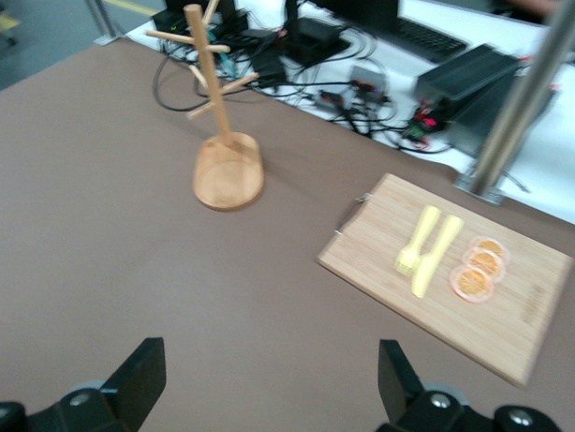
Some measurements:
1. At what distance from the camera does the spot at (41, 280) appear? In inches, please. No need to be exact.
25 inches
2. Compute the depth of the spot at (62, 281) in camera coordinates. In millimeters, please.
625 millimeters
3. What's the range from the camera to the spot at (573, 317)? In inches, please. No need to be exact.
21 inches
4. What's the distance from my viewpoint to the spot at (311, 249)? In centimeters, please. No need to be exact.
63 centimeters
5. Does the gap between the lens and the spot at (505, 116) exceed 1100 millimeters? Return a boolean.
false
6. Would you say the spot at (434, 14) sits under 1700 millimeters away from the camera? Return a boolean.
true
